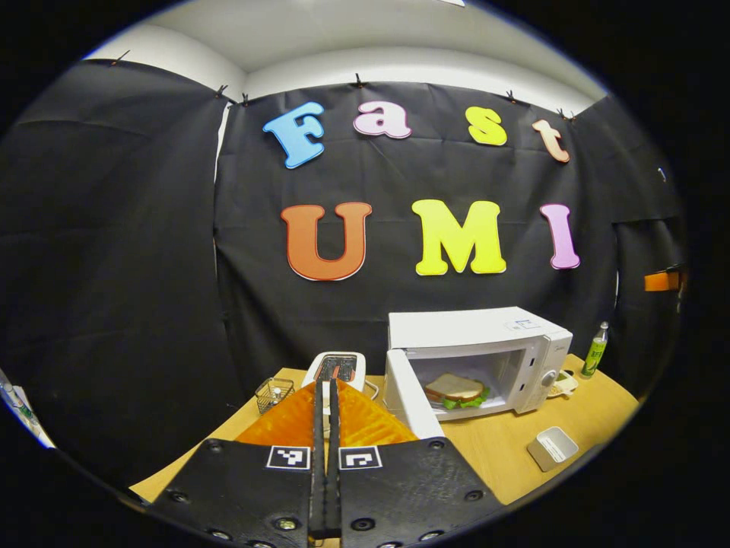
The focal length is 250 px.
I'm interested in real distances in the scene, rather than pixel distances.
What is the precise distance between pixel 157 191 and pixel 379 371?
1024 millimetres

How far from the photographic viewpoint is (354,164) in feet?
2.700

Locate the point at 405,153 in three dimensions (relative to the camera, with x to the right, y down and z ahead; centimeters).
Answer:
(17.1, -52.1, 82.0)

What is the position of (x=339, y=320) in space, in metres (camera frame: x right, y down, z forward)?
(-0.084, 0.180, 0.802)

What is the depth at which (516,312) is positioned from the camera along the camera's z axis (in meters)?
0.575

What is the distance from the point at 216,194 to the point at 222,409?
958 mm

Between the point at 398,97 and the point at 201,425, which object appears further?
the point at 398,97

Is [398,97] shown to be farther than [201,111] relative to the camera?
Yes

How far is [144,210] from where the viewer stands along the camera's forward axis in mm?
474

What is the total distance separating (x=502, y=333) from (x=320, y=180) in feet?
2.574

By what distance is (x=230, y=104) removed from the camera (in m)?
0.775

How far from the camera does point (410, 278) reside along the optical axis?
0.836 metres

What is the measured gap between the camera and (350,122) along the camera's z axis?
819 millimetres

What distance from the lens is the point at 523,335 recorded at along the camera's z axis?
41.2 centimetres

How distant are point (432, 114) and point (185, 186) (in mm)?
1032

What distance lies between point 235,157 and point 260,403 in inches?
38.95

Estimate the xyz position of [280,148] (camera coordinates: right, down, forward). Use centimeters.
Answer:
(-31.9, -57.7, 80.7)

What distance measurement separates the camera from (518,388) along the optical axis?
0.409m

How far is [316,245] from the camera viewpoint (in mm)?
808

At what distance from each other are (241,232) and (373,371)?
2.408 feet
